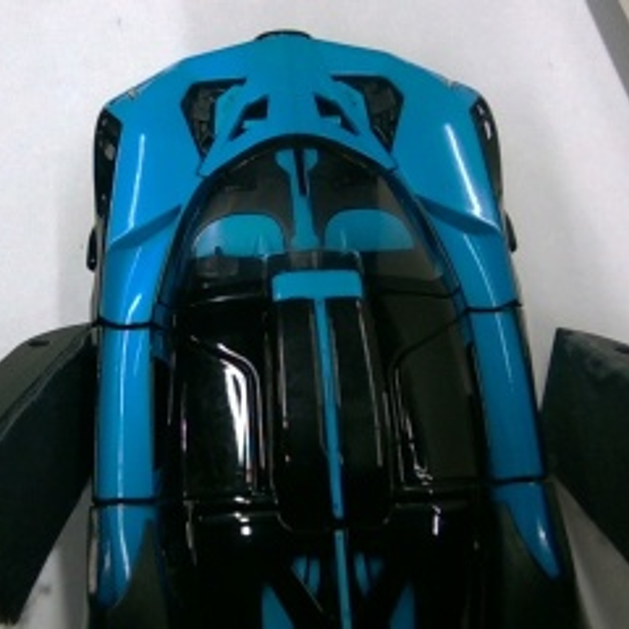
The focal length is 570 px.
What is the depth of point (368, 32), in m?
0.13
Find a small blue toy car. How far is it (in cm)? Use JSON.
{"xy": [321, 494], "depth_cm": 6.6}
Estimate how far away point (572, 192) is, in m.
0.12
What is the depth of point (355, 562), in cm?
6.5
